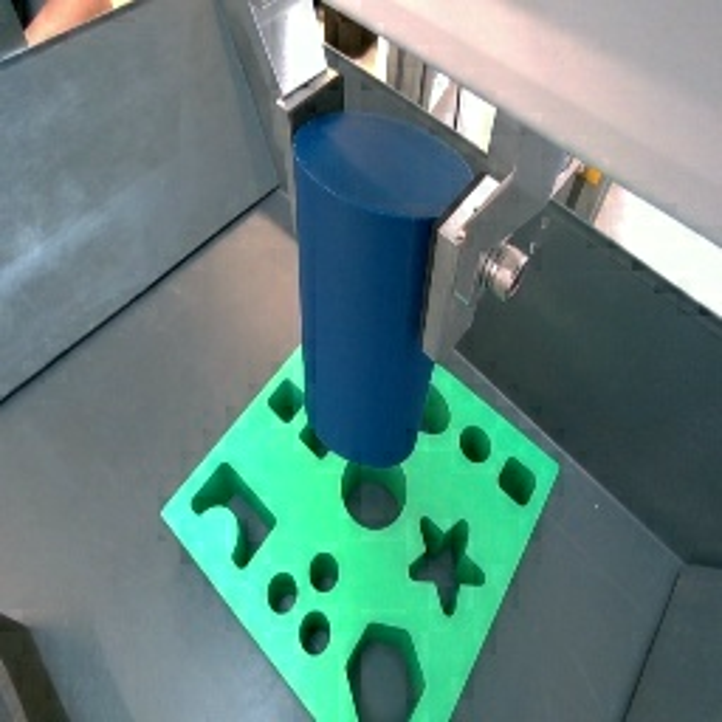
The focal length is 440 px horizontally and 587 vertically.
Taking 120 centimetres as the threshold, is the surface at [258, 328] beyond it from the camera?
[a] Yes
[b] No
b
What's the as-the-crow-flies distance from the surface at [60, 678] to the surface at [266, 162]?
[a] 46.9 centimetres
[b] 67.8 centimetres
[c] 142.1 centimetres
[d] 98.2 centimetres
a
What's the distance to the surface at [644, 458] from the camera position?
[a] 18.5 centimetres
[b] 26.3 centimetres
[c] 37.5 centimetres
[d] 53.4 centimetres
c
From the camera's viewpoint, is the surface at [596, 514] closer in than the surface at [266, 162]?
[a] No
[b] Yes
b
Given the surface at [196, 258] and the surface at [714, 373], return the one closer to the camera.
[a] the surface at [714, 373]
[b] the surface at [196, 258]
a
